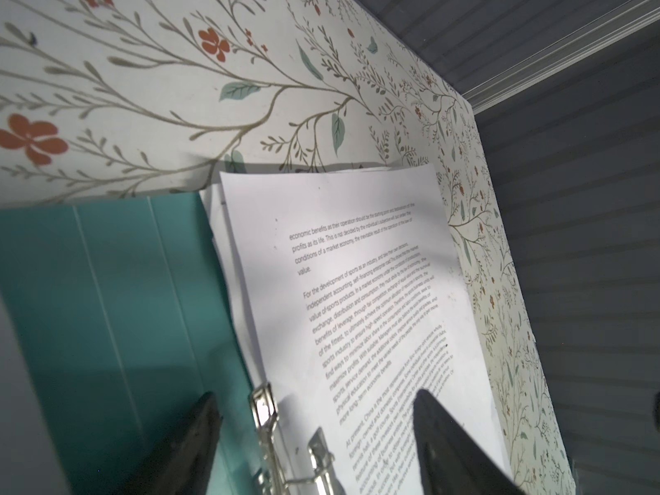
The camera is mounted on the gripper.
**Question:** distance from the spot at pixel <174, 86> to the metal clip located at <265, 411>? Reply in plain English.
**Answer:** The distance is about 5.2 inches.

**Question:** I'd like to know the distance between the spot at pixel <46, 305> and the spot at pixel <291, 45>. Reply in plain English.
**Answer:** Roughly 7.1 inches in a straight line.

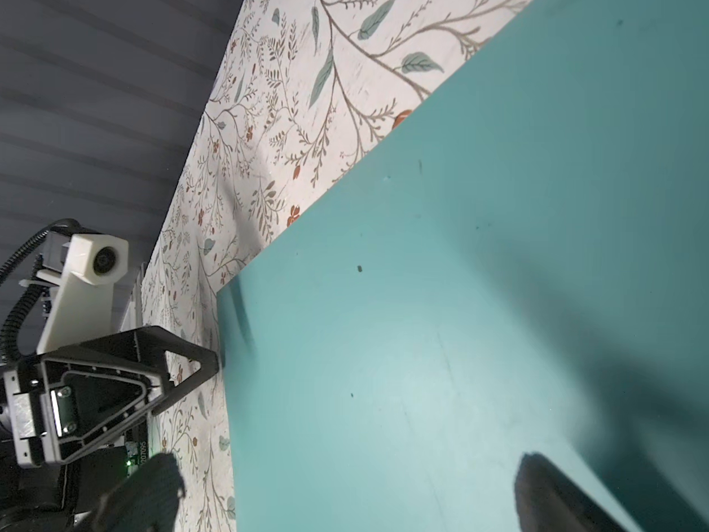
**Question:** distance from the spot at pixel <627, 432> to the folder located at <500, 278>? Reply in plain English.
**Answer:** The distance is about 2.0 inches.

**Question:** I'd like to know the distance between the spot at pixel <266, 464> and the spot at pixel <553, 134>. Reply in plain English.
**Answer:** Roughly 8.6 inches in a straight line.

